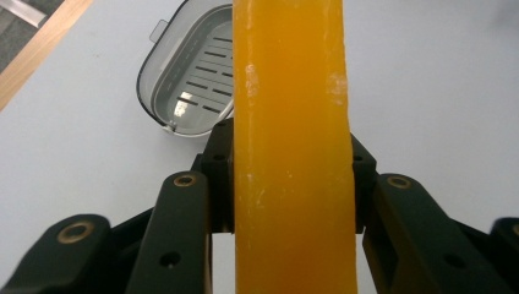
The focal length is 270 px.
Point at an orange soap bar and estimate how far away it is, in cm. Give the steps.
Pixel: (293, 147)
Endpoints: (234, 148), (350, 145)
Size in pixels = √((350 - 234)² + (148 - 145)²) = 116 px
Real size ≈ 3.4 cm
Depth = focal length × real size / size in pixels = 270 × 3.4 / 116 = 7.9 cm
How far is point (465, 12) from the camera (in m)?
0.251
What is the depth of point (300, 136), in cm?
7.5
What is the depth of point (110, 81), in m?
0.277
